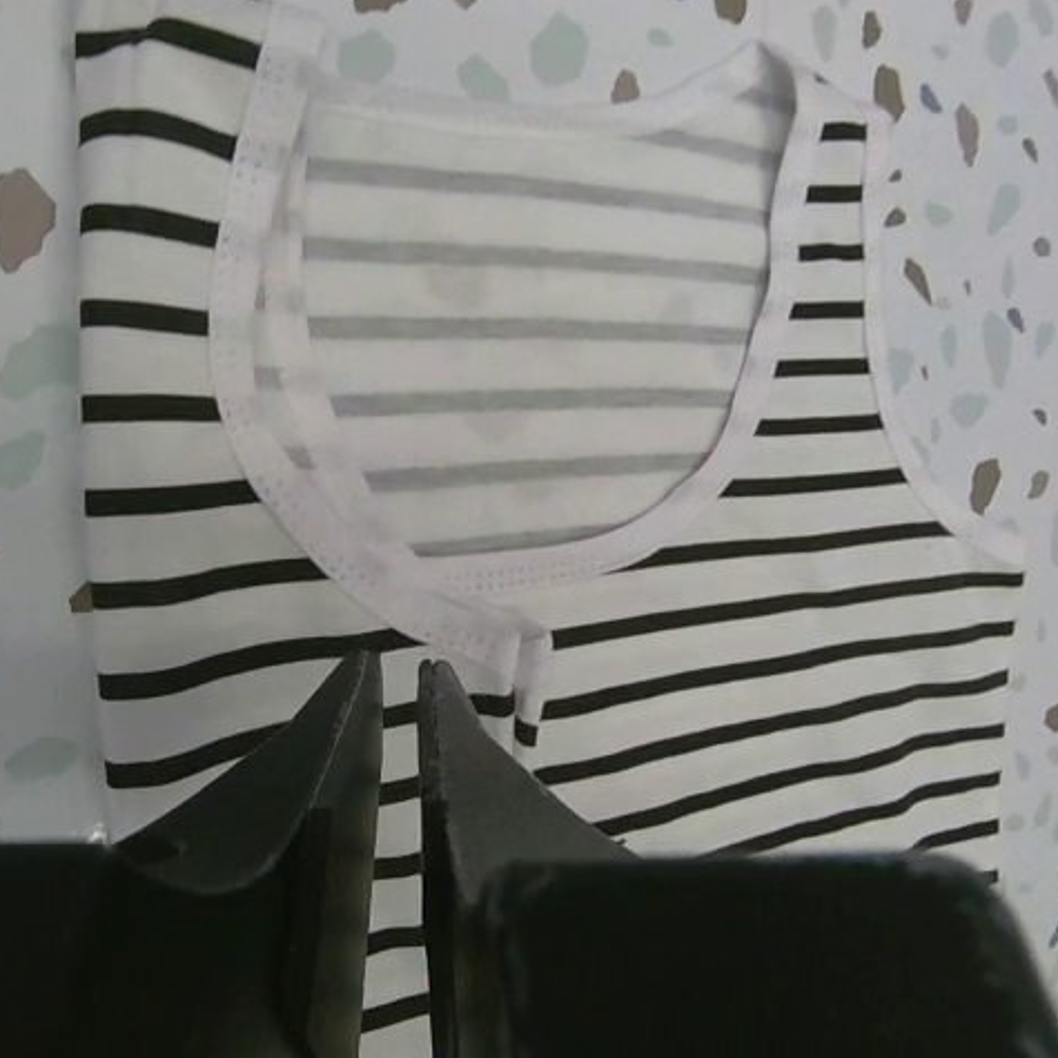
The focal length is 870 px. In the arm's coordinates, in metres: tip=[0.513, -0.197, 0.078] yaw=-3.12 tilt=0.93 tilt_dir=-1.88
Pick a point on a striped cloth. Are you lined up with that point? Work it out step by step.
Striped cloth: at (504, 390)
Spot straight below the gripper: (303, 638)
Offset right in the picture ≈ 0.052 m
Offset up in the picture ≈ 0.062 m
Picture right, in the arm's axes = (cos(yaw), sin(yaw)) = (cos(-3.12), sin(-3.12)) = (-1.000, -0.022)
Picture up, in the arm's axes = (-sin(yaw), cos(yaw)) = (0.022, -1.000)
Move = offset right × picture right + offset up × picture up = 0.052 × (-1.000, -0.022) + 0.062 × (0.022, -1.000) = (-0.051, -0.063) m
New position = tip + move = (0.513, -0.197) + (-0.051, -0.063) = (0.462, -0.260) m
Length of the move = √((-0.051)² + (-0.063)²) = 0.081 m
Lined up (within 0.02 m)? 0.081 ≥ 0.02, so no
